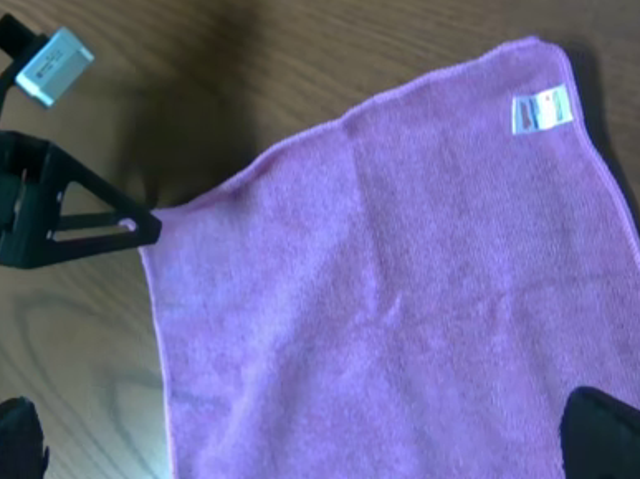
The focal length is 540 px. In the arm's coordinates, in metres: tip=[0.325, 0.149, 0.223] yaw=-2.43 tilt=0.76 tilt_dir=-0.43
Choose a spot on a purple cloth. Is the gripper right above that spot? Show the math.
Purple cloth: at (402, 288)
Going straight down, the gripper lands at: (439, 393)
Error right in the image ≈ -0.019 m
Error up in the image ≈ 0.061 m
Image right, in the arm's axes = (cos(yaw), sin(yaw)) = (cos(-2.43), sin(-2.43)) = (-0.757, -0.653)
Image up, in the arm's axes = (-sin(yaw), cos(yaw)) = (0.653, -0.757)
Move = error right * image right + error up * image up = -0.019 * (-0.757, -0.653) + 0.061 * (0.653, -0.757) = (0.054, -0.034) m
New position = tip + move = (0.325, 0.149) + (0.054, -0.034) = (0.379, 0.115) m
Distance to move = sqrt(0.054^2 + (-0.034)^2) = 0.064 m
Lined up (within 0.02 m)? 0.064 >= 0.02, so no
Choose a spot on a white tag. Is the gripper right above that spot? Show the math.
White tag: at (543, 111)
Going straight down, the gripper lands at: (439, 393)
Error right in the image ≈ 0.070 m
Error up in the image ≈ 0.162 m
Image right, in the arm's axes = (cos(yaw), sin(yaw)) = (cos(-2.43), sin(-2.43)) = (-0.757, -0.653)
Image up, in the arm's axes = (-sin(yaw), cos(yaw)) = (0.653, -0.757)
Move = error right * image right + error up * image up = 0.070 * (-0.757, -0.653) + 0.162 * (0.653, -0.757) = (0.053, -0.168) m
New position = tip + move = (0.325, 0.149) + (0.053, -0.168) = (0.378, -0.019) m
Distance to move = sqrt(0.053^2 + (-0.168)^2) = 0.176 m
Lined up (within 0.02 m)? 0.176 >= 0.02, so no
